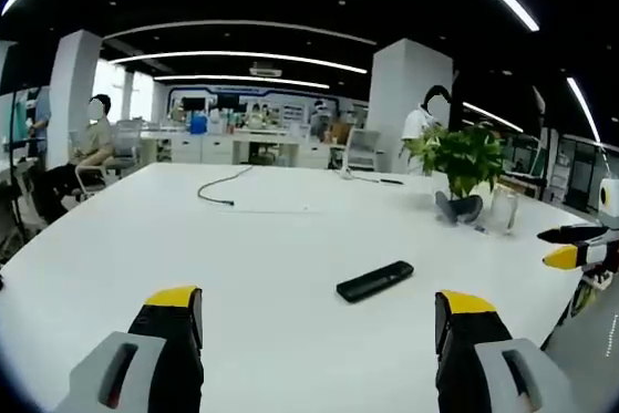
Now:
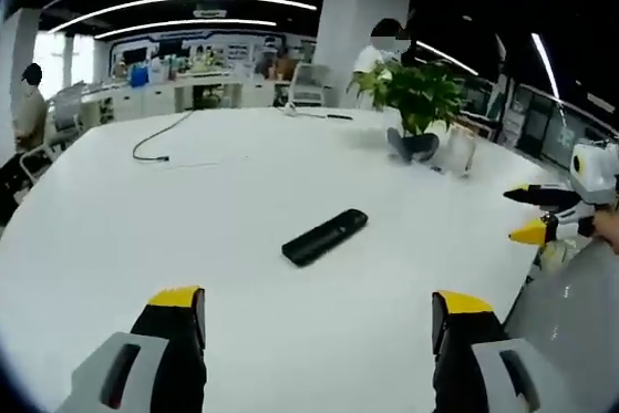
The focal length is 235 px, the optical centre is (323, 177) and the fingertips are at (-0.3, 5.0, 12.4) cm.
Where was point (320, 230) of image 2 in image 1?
[371, 275]
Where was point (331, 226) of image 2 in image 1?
[381, 273]
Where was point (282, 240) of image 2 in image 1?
[337, 281]
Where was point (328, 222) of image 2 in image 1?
[379, 269]
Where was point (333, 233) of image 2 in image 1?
[383, 279]
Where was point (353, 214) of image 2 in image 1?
[401, 265]
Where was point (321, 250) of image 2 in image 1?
[371, 292]
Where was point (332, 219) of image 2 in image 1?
[383, 268]
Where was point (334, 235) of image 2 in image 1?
[384, 281]
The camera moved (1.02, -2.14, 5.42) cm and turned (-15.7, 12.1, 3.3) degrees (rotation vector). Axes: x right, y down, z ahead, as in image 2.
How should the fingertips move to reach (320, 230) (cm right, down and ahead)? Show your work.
In image 1: (371, 275)
Lens distortion: too large to triangulate
Depth: about 33.1 cm
Right of the camera: about -0.3 cm
Down from the camera: about 7.6 cm
From the fingertips = (right, down, depth) - fingertips = (-0.3, 7.6, 33.1) - (-0.3, 5.0, 12.4) = (0.0, 2.6, 20.7) cm
Between the fingers? no
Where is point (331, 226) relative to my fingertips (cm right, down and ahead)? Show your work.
In image 1: (381, 273)
Lens distortion: too large to triangulate
Depth: about 33.9 cm
Right of the camera: about 1.3 cm
Down from the camera: about 7.2 cm
From the fingertips = (right, down, depth) - fingertips = (1.3, 7.2, 33.9) - (-0.3, 5.0, 12.4) = (1.6, 2.2, 21.5) cm
Between the fingers? no
